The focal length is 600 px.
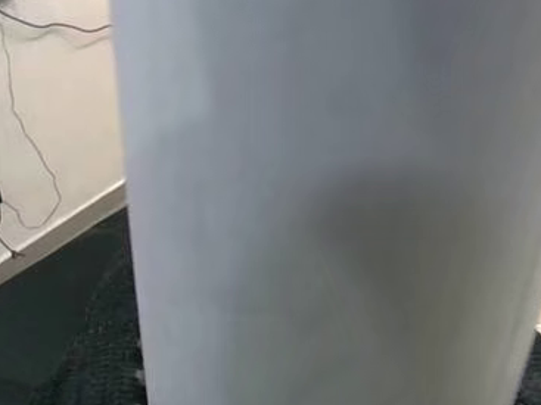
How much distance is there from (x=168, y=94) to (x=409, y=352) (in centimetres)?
3.2

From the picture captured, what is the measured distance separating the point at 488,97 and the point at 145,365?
0.04 metres

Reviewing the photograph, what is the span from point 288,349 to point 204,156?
0.066 ft

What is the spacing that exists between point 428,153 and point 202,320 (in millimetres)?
27

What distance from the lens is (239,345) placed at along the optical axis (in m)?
0.06

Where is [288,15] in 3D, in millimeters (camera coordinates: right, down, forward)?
(1, -14, 47)

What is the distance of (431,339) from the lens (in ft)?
0.18

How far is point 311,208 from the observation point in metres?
0.05

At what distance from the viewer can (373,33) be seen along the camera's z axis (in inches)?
1.83

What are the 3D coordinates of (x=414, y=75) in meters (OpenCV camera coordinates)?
(0.011, -0.010, 0.048)

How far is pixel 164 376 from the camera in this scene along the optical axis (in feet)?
0.20

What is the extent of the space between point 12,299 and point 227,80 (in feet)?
1.43

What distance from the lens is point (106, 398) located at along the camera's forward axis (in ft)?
0.20

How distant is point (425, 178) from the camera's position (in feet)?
0.17

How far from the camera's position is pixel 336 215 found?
0.170 feet

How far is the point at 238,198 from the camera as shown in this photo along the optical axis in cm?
5.3

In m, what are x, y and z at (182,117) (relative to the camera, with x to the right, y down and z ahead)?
(-0.008, -0.007, 0.052)
